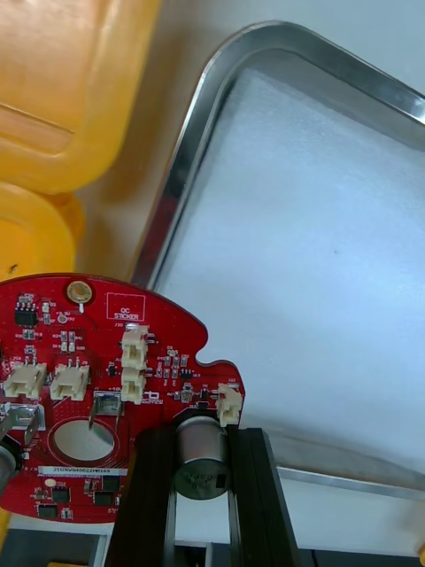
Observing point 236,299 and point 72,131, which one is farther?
point 236,299

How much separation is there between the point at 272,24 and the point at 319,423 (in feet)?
0.910

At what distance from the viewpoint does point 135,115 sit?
0.603 ft

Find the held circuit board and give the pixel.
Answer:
[96, 354]

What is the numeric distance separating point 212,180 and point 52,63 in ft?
0.322

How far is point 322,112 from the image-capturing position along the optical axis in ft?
0.630

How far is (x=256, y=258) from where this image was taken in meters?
0.222

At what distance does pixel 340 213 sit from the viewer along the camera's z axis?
22.0cm

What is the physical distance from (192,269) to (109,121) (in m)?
0.111

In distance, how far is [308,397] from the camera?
274mm

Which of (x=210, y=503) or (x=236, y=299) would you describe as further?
(x=210, y=503)

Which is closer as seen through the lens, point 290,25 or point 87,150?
point 87,150

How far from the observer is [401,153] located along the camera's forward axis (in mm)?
210

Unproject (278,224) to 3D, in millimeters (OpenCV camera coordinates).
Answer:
(46, -31, 216)

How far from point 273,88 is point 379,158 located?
79 mm

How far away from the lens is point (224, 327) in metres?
0.237

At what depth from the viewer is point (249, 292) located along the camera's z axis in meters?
0.230

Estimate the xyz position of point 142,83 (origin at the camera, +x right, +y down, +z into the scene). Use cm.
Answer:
(-3.2, -9.9, 17.9)
